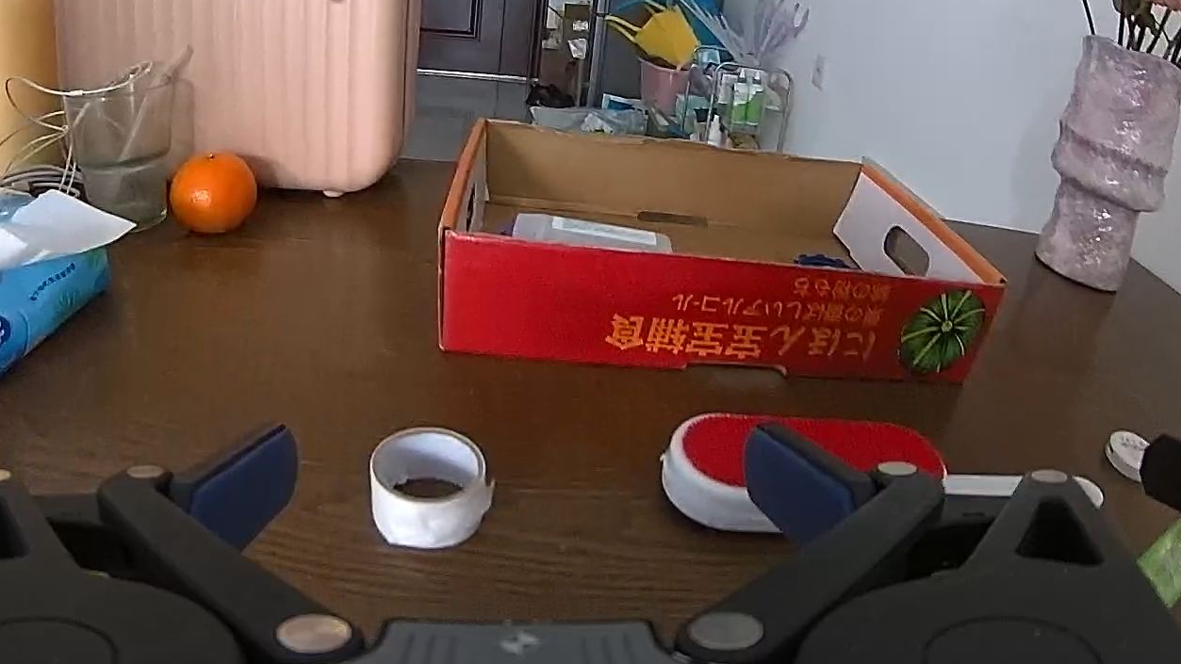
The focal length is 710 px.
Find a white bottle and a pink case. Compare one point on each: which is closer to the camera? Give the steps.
White bottle: at (582, 228), depth ≈ 36.8 cm
Pink case: at (243, 24), depth ≈ 47.2 cm
Comparison: 36.8 < 47.2
Answer: white bottle
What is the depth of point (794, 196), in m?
0.56
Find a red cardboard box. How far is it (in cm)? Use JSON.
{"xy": [705, 320], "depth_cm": 35.3}
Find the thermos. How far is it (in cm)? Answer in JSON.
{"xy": [8, 4], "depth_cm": 46.6}
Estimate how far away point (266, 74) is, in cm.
49.1
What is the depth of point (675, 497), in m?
0.27
